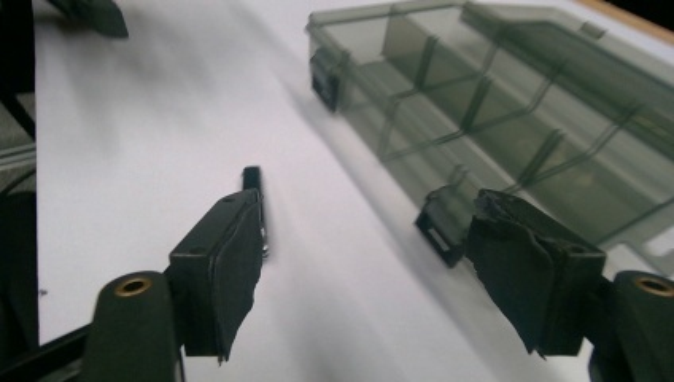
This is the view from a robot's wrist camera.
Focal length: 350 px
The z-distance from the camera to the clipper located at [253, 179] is 7 inches.
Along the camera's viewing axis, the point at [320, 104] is 9 inches out.
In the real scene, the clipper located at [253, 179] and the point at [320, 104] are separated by 3 inches, point to point.
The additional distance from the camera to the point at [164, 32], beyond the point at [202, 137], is 3 inches.
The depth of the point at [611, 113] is 8 inches.
